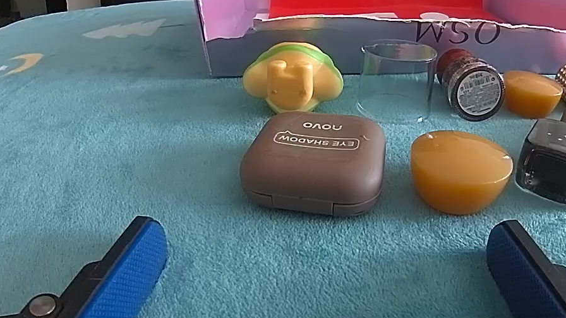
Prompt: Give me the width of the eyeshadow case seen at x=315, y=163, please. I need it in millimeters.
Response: 46 mm

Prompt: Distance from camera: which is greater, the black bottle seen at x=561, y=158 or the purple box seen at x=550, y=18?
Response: the purple box

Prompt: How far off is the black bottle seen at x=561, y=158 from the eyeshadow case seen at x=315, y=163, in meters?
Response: 0.089 m

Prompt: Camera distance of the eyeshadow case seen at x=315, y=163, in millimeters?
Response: 122 mm

